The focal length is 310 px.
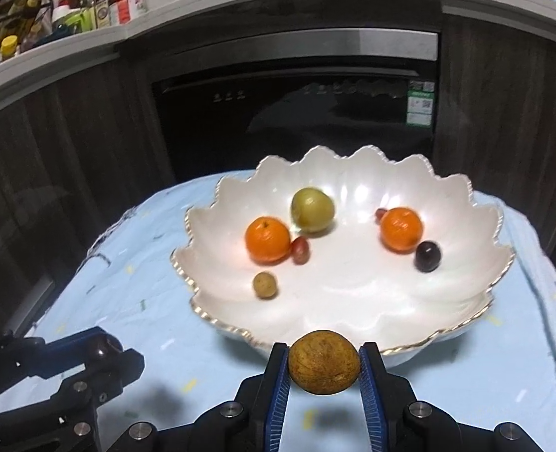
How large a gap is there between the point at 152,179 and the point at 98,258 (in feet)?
1.324

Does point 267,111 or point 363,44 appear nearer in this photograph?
point 363,44

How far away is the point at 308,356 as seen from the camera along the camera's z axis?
0.101 m

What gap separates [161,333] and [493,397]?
0.279 metres

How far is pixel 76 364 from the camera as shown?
0.448ft

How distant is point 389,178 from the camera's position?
34.1cm

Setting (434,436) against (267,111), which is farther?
(267,111)

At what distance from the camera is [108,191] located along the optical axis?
1.959 ft

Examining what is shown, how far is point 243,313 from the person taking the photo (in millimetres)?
240

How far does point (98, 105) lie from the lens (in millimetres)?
532

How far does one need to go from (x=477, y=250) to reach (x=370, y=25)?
1.329ft

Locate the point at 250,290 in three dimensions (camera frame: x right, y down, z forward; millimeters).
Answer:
(-25, 57, 273)

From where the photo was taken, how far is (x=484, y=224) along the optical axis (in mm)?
228

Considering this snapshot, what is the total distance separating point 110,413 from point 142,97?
65.5 cm

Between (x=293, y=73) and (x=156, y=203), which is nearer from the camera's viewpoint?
(x=156, y=203)

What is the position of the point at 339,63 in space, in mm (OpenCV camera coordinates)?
(94, -286, 477)

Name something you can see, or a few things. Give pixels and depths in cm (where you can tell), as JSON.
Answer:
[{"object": "dark oven", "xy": [300, 110], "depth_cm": 55.3}, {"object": "white scalloped bowl", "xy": [230, 314]}, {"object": "brown round fruit", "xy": [323, 361], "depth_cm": 9.8}]

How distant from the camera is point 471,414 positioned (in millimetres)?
147
